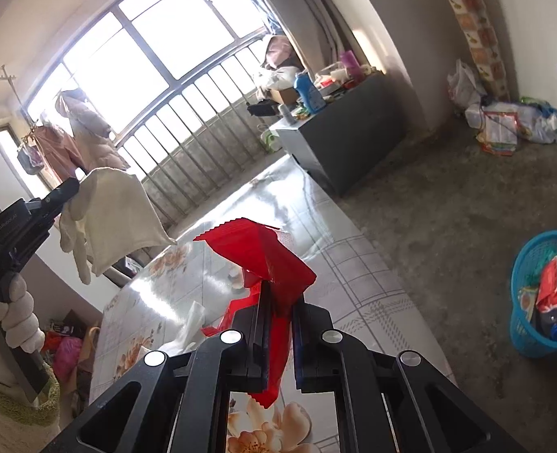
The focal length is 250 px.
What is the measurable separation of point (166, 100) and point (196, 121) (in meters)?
0.358

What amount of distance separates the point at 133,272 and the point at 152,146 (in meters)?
1.189

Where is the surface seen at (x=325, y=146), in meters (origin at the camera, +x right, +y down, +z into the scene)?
(0.202, -0.347, 1.033)

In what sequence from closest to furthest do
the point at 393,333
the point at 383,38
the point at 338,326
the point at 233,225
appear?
the point at 233,225 → the point at 393,333 → the point at 338,326 → the point at 383,38

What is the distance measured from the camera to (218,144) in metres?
2.231

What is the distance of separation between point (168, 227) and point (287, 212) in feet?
7.823

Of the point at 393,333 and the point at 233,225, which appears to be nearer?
the point at 233,225

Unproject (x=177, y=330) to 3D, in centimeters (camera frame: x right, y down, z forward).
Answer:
(-15.6, 15.9, 34.0)

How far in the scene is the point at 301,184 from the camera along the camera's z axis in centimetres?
43.6

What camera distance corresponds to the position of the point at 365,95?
1.020 metres

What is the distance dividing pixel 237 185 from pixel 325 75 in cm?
130.7

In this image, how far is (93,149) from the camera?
1.376 m

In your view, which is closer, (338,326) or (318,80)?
(338,326)

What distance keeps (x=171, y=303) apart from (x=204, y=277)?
8.3 centimetres

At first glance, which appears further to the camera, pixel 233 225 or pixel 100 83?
pixel 100 83

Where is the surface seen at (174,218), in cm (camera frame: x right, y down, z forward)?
(-107.6, -8.3, 244.6)

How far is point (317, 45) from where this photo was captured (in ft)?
3.677

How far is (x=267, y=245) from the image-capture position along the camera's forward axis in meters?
0.100

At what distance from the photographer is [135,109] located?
6.433 feet

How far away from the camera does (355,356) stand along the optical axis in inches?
2.60

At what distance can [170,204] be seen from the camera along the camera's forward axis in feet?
7.764

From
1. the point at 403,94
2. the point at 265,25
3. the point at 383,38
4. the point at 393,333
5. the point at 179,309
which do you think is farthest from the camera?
the point at 265,25

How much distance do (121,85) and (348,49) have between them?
2.072m
